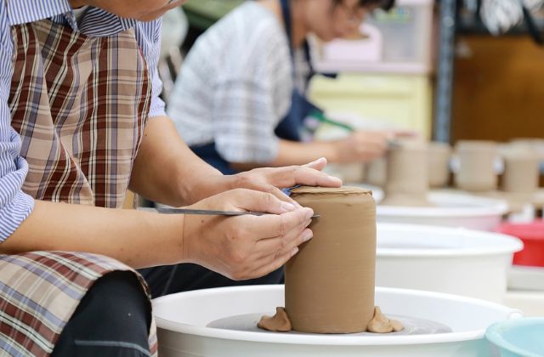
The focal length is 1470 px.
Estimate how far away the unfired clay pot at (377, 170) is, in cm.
367.4
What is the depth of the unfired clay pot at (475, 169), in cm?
347.9
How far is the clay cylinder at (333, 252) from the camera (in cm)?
160.5
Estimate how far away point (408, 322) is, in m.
1.653
